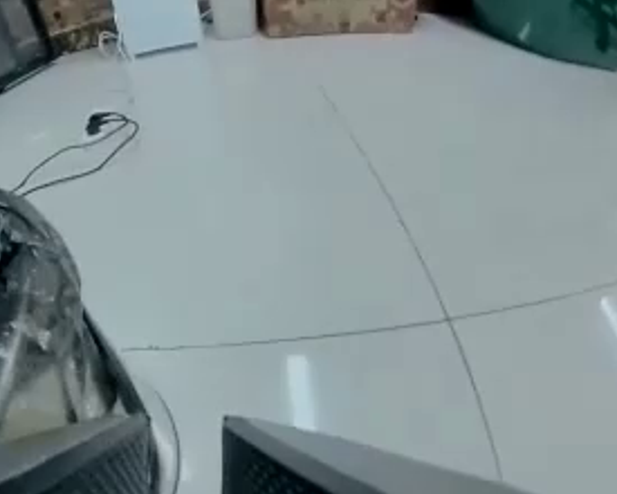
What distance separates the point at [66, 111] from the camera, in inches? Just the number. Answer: 32.8
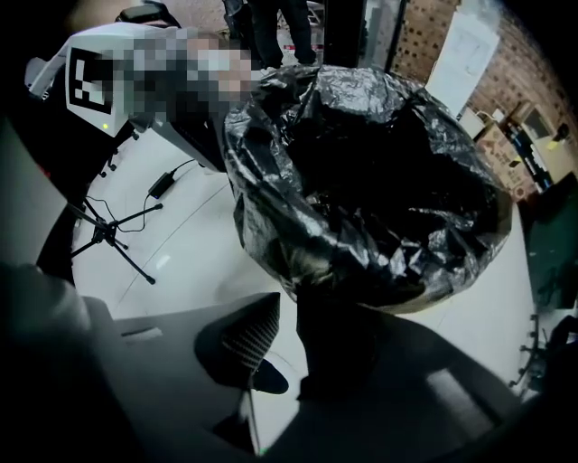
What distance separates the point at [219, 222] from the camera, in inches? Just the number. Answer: 15.4
